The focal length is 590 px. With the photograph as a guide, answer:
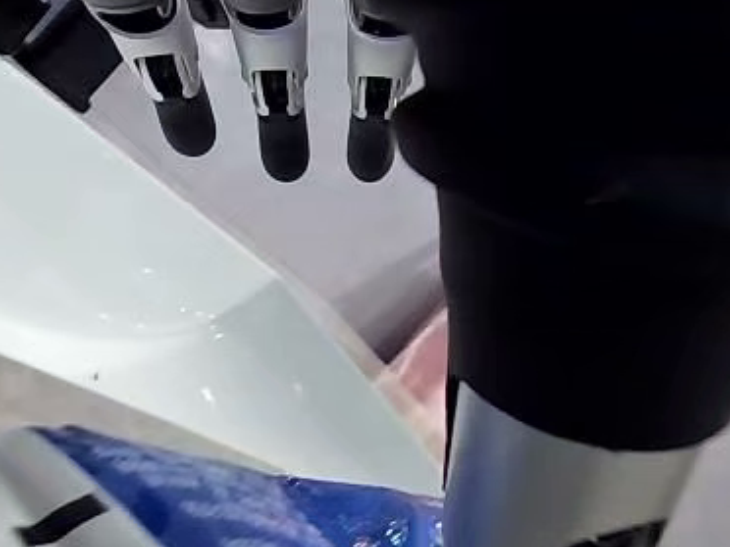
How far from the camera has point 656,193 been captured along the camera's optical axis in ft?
0.170

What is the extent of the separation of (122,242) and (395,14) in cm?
36.6

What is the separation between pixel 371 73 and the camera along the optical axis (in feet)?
0.546

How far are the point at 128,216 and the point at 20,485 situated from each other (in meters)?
0.291

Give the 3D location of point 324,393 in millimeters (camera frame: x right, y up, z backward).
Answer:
(-27, -82, -416)

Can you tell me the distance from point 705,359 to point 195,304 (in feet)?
1.356

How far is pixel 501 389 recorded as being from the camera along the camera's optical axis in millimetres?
71

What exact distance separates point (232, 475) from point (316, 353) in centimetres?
29.6

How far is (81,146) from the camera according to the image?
354 mm

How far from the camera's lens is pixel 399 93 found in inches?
6.74

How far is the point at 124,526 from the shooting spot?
4.53 inches

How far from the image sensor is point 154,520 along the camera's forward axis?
12.0 cm

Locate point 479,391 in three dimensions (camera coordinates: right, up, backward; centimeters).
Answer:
(1.5, -1.5, -7.4)

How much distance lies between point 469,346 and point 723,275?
2.9 centimetres

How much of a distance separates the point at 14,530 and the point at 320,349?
326 mm

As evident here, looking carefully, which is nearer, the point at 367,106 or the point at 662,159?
the point at 662,159

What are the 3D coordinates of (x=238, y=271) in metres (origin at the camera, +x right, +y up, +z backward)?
(-0.095, 0.002, -0.454)

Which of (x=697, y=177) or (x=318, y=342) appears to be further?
(x=318, y=342)

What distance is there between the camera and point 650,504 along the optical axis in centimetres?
7.2

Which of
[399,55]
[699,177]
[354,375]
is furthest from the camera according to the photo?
[354,375]

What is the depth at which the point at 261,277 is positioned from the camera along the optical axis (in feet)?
1.540

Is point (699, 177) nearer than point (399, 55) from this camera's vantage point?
Yes

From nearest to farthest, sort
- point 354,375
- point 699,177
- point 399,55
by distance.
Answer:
point 699,177, point 399,55, point 354,375
